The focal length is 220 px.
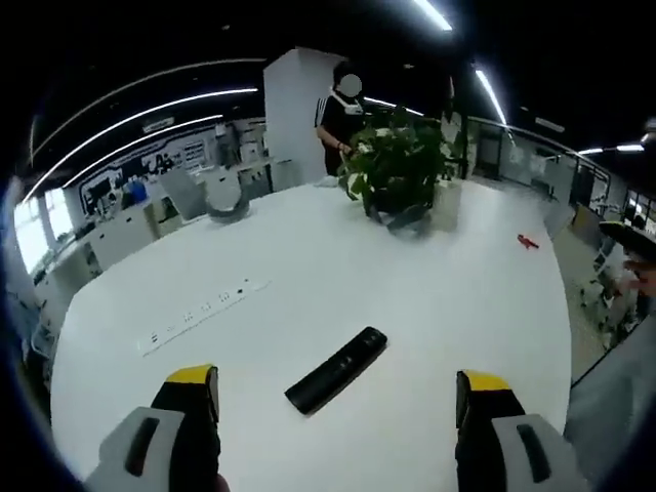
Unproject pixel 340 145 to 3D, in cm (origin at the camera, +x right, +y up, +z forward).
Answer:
(0.8, 78.3, 127.4)

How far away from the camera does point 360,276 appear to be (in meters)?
0.422

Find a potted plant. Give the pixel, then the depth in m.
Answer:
(402, 169), 0.546 m

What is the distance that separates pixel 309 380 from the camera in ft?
0.746

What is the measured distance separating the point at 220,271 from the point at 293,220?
30.2 cm

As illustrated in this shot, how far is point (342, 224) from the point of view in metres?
0.630

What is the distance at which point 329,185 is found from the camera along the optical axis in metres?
1.027

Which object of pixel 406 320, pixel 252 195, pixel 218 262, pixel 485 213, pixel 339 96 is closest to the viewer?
pixel 406 320

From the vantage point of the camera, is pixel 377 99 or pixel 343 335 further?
pixel 377 99

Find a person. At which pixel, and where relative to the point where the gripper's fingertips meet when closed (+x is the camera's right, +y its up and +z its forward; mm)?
[343, 118], offset (32, 1034, 1101)

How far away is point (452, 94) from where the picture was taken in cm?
126.8

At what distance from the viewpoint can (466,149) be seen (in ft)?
4.717

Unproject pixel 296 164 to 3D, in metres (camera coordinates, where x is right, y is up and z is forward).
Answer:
(-0.579, 1.343, 2.670)

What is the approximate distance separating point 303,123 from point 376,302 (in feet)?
9.011

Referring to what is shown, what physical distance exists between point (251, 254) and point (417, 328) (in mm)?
409

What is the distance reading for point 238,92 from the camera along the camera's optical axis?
3.212m

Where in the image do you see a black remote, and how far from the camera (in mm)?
(334, 370), 240 mm

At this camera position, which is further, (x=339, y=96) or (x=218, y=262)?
(x=339, y=96)

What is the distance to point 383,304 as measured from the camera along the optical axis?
35.5 cm

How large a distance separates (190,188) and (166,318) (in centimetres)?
127.4

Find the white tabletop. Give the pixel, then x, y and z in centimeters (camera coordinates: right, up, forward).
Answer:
[308,276], at (-6.3, -2.4, 42.7)
